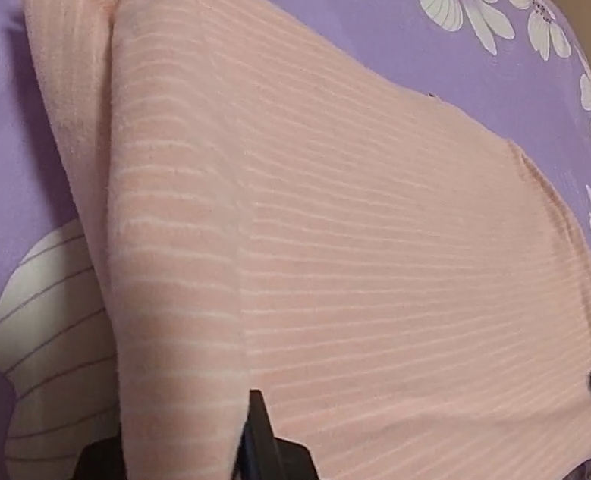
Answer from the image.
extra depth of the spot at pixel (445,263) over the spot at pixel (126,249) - 12.9 centimetres
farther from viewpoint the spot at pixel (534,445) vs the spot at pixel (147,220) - the spot at pixel (534,445)
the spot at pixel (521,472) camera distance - 19.1 centimetres
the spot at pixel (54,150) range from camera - 13.0 centimetres
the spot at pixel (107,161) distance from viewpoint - 11.5 centimetres
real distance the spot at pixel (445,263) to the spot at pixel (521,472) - 11.1 centimetres
